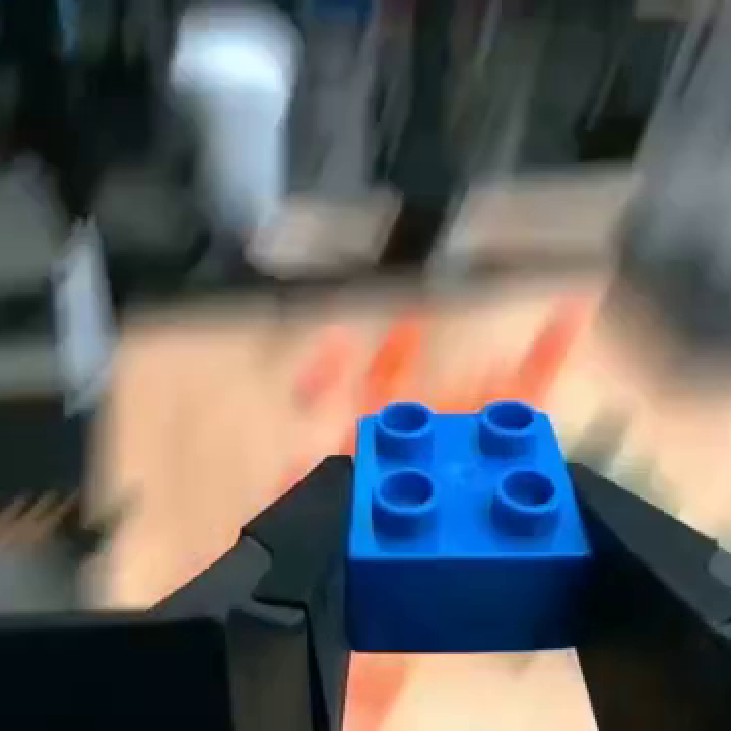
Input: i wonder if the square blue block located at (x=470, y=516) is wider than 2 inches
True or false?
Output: False.
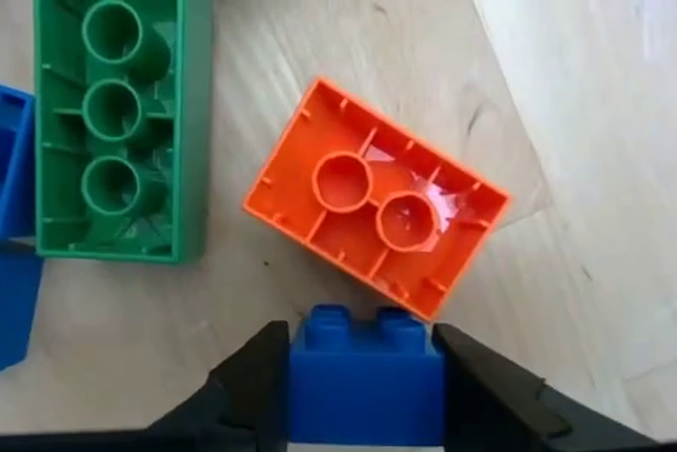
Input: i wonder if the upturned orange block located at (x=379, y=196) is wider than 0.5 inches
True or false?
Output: True.
